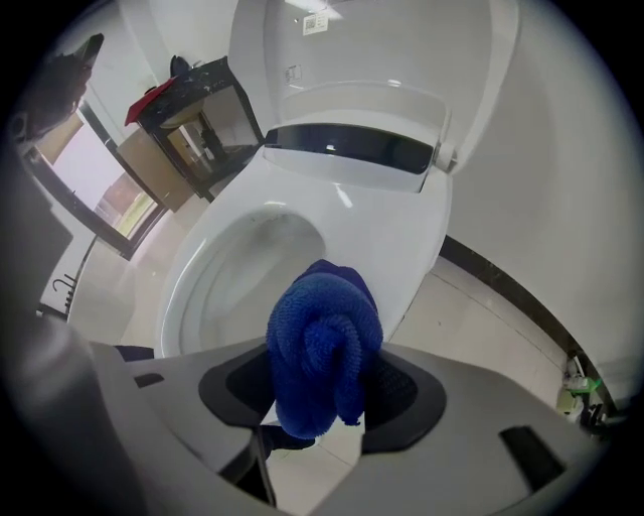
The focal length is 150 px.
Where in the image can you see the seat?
(403, 218)

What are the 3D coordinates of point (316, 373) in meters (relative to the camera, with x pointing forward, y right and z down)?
(0.073, -0.004, 0.065)

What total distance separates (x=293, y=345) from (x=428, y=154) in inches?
8.55

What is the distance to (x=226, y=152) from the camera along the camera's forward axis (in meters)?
0.762

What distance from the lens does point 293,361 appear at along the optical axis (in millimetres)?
75

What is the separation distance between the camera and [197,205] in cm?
126.3

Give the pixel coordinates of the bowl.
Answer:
[252,262]

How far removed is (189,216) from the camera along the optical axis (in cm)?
122.8

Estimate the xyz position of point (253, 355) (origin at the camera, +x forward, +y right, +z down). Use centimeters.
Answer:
(7.0, -3.8, 5.3)

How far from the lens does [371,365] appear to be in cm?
7.6

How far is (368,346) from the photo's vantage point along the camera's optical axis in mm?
77

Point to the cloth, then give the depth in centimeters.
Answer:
(322, 348), 7.3 centimeters

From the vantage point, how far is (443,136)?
13.3 cm

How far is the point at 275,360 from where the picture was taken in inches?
3.02
